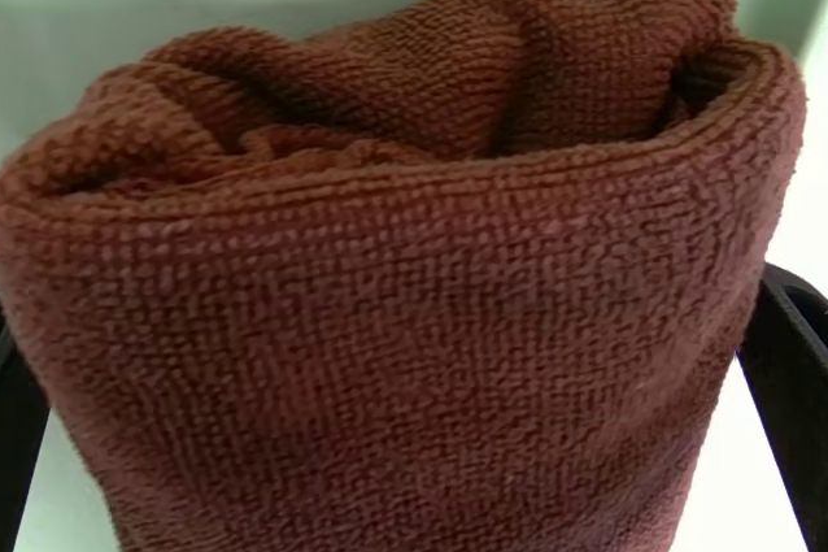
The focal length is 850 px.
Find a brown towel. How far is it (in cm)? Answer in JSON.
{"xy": [379, 240], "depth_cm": 6.4}
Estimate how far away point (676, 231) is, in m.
0.071
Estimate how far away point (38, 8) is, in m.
0.113
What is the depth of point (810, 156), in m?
0.136
